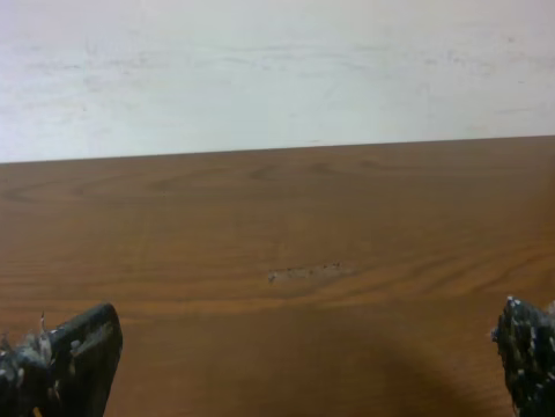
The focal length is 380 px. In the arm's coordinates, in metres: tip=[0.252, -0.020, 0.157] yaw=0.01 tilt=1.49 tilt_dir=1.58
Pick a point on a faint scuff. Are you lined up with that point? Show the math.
Faint scuff: at (309, 273)
Spot straight below the gripper: below the picture
Error right in the picture ≈ 0.001 m
Error up in the picture ≈ 0.214 m
Picture right, in the arm's axes = (cos(yaw), sin(yaw)) = (cos(0.01), sin(0.01)) = (1.000, 0.010)
Picture up, in the arm's axes = (-sin(yaw), cos(yaw)) = (-0.010, 1.000)
Move = error right × picture right + error up × picture up = 0.001 × (1.000, 0.010) + 0.214 × (-0.010, 1.000) = (-0.001, 0.214) m
Goal = tip + move = (0.252, -0.020) + (-0.001, 0.214) = (0.251, 0.194) m
Length of the move = √((-0.001)² + 0.214²) = 0.214 m
Lined up (within 0.02 m)? 0.214 ≥ 0.02, so no
